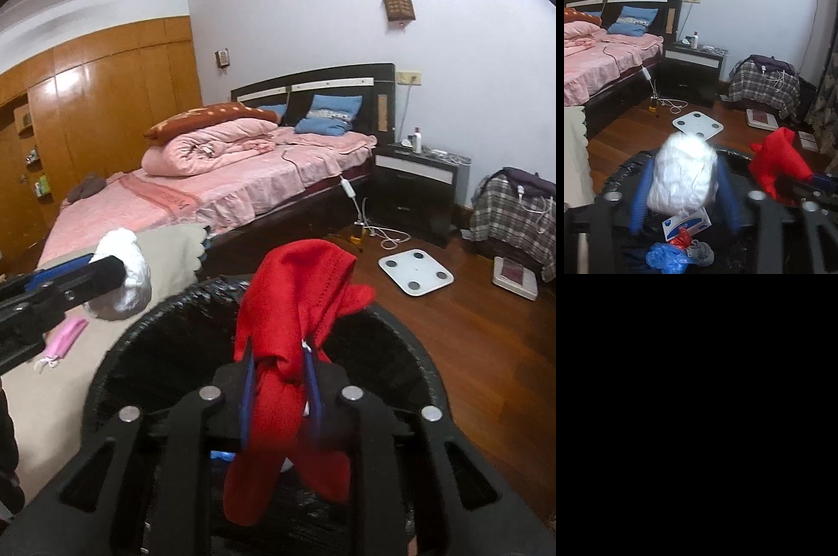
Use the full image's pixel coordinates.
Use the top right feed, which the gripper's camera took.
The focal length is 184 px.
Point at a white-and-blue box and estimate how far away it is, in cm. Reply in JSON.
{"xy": [687, 223], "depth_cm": 32.6}
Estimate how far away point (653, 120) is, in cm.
131.8
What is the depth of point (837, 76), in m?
1.01
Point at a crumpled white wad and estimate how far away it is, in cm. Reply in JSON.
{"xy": [684, 173], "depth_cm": 10.5}
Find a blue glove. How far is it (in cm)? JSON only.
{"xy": [669, 260], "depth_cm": 23.5}
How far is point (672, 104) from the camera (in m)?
1.55
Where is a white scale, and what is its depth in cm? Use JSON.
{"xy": [698, 123], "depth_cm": 132.5}
